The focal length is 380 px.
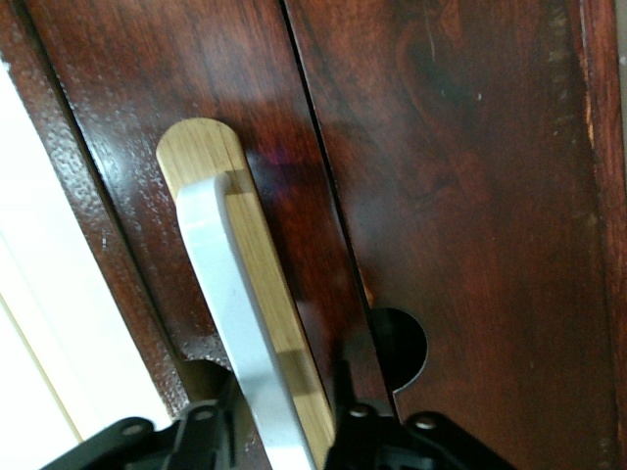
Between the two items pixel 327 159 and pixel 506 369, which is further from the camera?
pixel 506 369

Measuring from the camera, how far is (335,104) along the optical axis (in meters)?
0.136

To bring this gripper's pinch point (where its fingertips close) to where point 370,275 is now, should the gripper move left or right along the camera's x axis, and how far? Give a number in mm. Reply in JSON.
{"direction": "right", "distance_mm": 34}

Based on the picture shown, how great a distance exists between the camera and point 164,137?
0.134m

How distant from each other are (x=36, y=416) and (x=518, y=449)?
218 millimetres

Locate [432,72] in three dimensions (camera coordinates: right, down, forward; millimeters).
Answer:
(41, -60, 134)

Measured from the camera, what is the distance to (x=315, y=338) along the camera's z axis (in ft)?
0.515

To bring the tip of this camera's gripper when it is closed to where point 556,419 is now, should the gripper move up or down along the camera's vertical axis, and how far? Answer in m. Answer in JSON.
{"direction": "down", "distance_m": 0.031}

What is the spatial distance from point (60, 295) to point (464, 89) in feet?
0.569

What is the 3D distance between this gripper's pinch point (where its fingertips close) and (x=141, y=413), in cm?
6.9

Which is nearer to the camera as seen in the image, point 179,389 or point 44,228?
point 44,228

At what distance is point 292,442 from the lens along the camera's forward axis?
132mm

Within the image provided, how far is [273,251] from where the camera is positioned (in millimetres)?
145

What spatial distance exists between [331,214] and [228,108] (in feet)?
0.176

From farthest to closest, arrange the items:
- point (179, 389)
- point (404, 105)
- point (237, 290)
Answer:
1. point (179, 389)
2. point (404, 105)
3. point (237, 290)

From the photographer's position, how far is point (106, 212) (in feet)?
0.467

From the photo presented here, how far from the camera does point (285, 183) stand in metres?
0.142

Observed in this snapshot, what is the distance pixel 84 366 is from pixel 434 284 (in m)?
0.150

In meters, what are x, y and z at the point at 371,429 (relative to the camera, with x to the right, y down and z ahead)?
(0.016, 0.053, 0.106)

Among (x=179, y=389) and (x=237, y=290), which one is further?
(x=179, y=389)

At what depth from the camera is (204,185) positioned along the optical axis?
118 mm

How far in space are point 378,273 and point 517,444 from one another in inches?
4.36

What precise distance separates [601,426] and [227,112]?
0.710 feet

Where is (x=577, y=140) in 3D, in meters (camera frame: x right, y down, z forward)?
(0.099, -0.038, 0.144)

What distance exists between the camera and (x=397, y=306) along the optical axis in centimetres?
15.7

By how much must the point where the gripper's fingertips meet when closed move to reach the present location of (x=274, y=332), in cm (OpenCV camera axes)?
(-0.4, -1.6, -1.3)

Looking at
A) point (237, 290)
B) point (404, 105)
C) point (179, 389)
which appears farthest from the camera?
point (179, 389)
